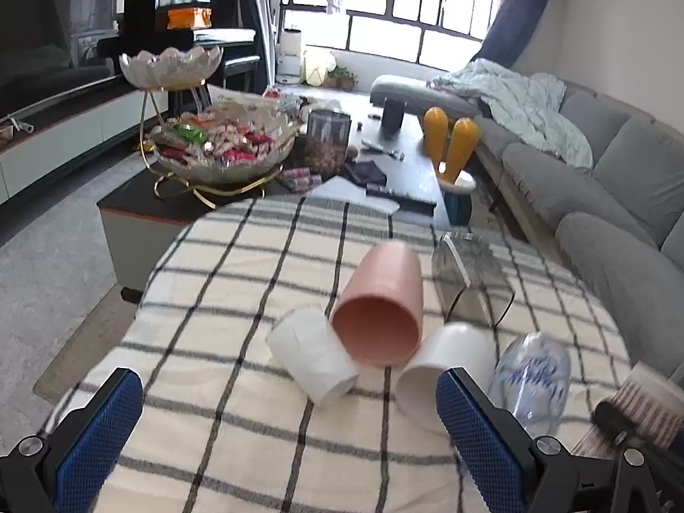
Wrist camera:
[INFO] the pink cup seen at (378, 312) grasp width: 65mm.
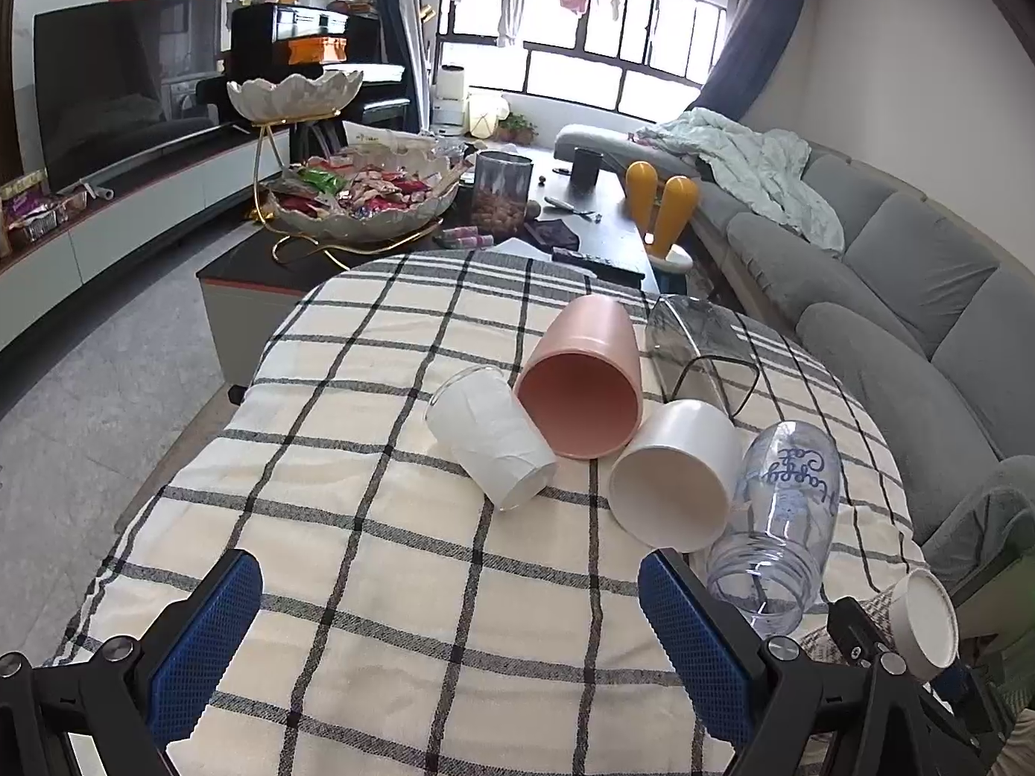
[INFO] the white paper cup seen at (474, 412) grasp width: 44mm.
